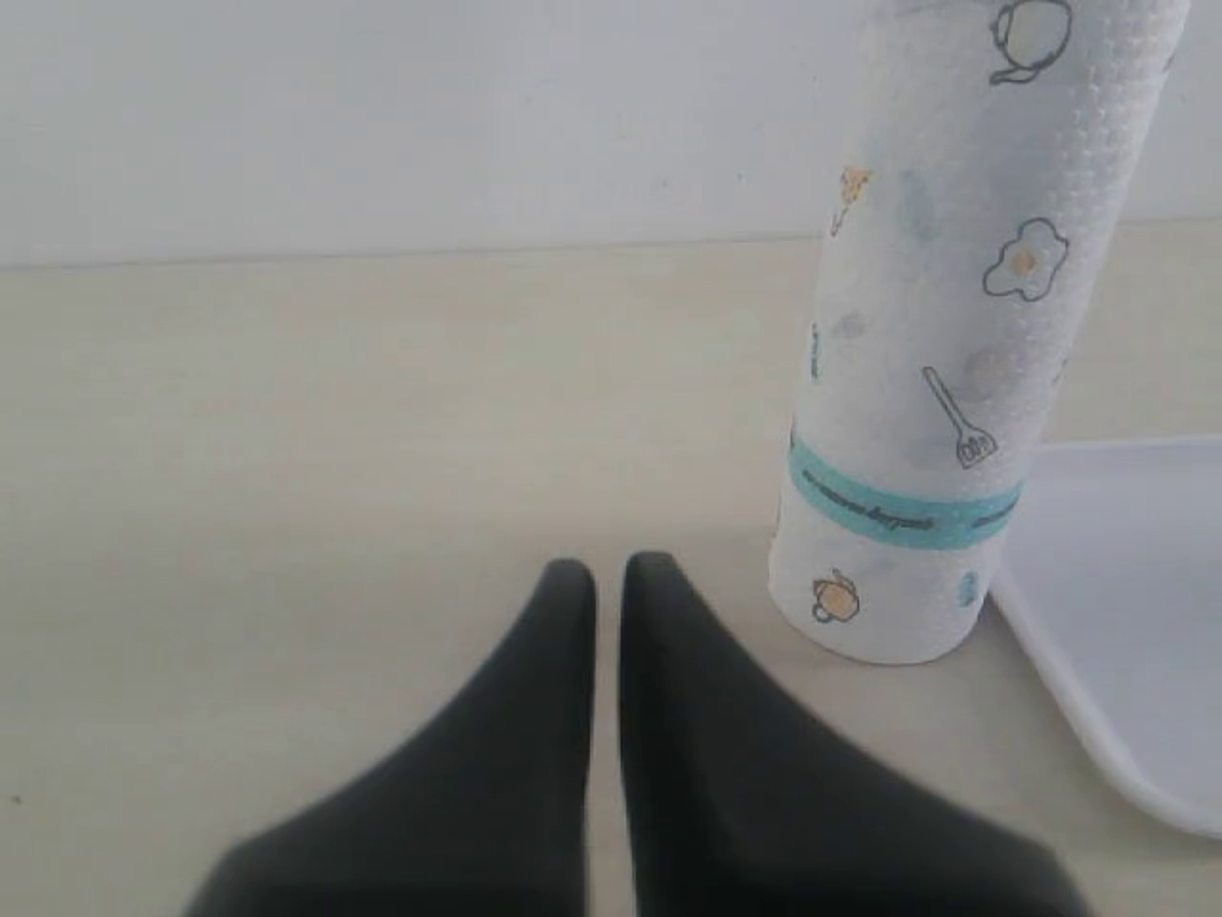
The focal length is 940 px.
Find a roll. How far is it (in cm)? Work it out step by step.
Position in the image: (948, 383)
Opposite edges: (822, 263), (1070, 346)
Size in the image = √((1070 - 822)² + (346 - 263)²) = 262 px
Real size ≈ 7.5 cm
Distance from the camera = focal length × real size / size in the image = 940 × 7.5 / 262 = 26.9 cm
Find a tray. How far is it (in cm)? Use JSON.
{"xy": [1127, 631], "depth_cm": 34.8}
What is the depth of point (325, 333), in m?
0.561
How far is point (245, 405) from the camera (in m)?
0.493
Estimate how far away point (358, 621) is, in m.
0.362
